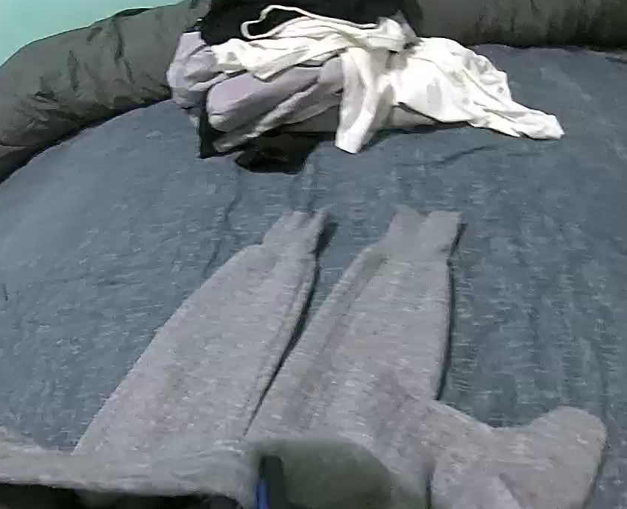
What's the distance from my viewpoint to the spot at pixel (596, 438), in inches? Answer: Approximately 9.4 in.
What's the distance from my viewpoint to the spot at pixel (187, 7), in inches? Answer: Approximately 35.2 in.
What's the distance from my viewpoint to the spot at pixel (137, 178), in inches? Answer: Approximately 27.0 in.
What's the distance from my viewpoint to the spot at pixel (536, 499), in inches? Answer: Approximately 8.2 in.
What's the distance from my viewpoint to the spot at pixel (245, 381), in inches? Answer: Approximately 14.4 in.
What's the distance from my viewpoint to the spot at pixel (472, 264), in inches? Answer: Approximately 16.1 in.
